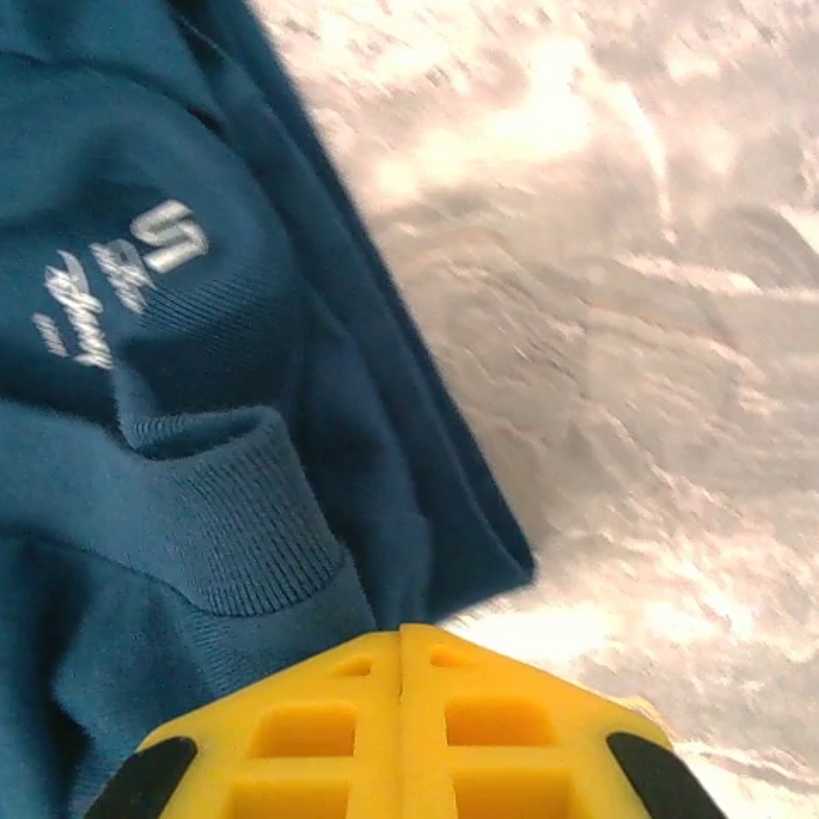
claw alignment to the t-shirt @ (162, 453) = 0.04 meters to the left; 0.02 meters up
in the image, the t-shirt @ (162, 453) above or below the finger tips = above
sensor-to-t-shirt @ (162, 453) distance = 0.11 meters
